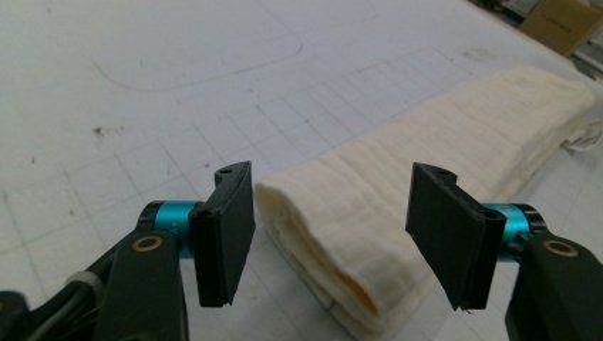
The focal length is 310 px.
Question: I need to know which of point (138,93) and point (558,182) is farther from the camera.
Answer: Point (558,182) sits farther back.

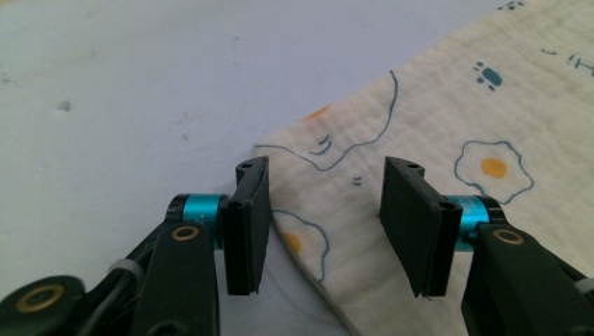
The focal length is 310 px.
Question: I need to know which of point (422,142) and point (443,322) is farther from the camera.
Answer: Point (422,142) sits farther back.

